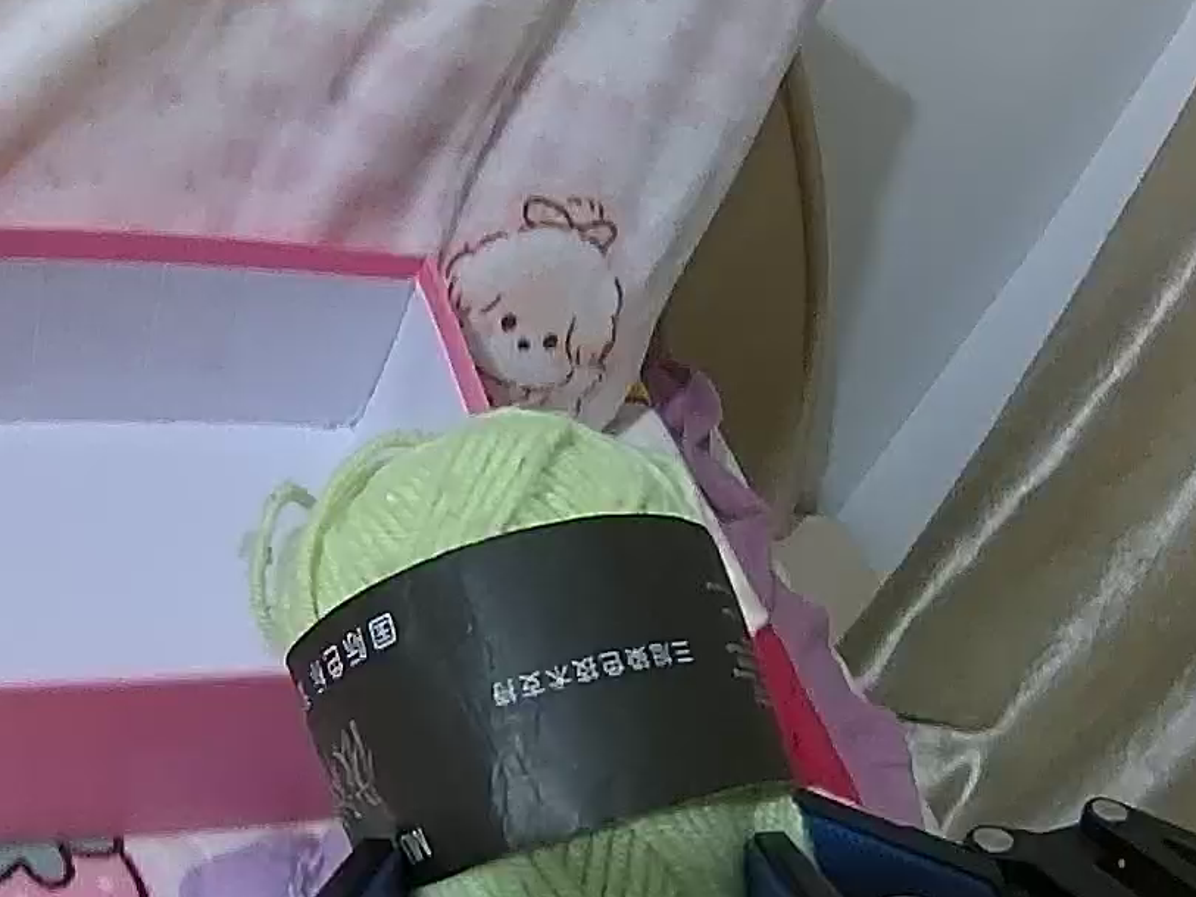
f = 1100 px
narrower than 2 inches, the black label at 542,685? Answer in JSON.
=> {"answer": true}
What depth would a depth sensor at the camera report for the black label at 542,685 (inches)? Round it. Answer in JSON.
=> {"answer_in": 6}
